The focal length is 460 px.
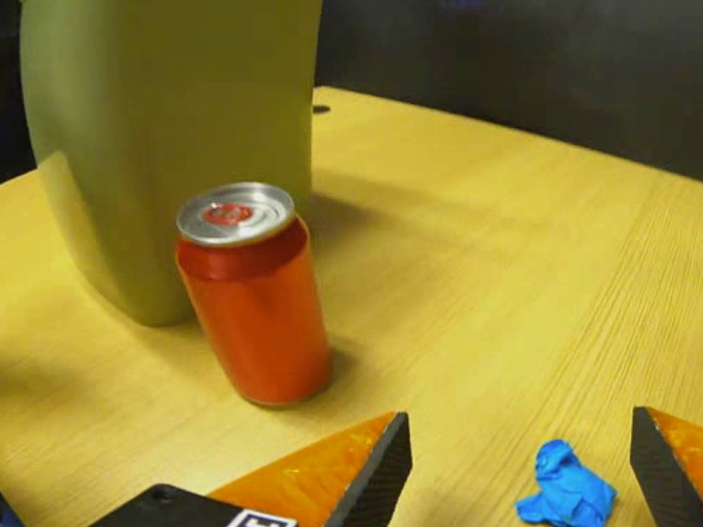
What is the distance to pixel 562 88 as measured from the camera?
557 mm

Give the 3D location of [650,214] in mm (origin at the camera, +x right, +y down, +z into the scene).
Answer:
(315, -56, 400)

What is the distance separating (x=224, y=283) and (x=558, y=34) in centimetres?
60.4

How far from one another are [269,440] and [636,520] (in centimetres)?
18.7

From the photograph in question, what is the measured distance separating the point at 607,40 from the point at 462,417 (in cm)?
57.3

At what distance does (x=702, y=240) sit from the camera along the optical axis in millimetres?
347

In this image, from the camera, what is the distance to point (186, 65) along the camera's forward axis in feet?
0.737

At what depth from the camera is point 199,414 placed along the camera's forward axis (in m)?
0.237

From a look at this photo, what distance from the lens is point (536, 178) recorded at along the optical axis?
19.42 inches

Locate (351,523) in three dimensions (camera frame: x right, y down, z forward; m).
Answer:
(-0.008, 0.073, 0.096)

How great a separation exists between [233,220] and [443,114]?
627 millimetres

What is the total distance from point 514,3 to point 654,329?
572 millimetres

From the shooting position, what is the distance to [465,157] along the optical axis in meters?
0.557

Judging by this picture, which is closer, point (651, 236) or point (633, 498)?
point (633, 498)

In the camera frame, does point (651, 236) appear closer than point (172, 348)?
No

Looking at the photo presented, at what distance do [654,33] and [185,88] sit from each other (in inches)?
22.10

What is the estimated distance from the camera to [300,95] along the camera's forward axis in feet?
1.000

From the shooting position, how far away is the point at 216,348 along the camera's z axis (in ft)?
0.716

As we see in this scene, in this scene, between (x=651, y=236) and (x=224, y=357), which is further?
(x=651, y=236)

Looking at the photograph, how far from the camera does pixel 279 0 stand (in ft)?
0.798

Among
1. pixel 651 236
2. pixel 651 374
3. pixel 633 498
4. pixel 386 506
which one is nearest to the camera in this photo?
pixel 386 506

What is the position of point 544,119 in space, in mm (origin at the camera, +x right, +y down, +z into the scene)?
(286, -252, 608)

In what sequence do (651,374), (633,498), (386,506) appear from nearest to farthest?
(386,506) → (633,498) → (651,374)
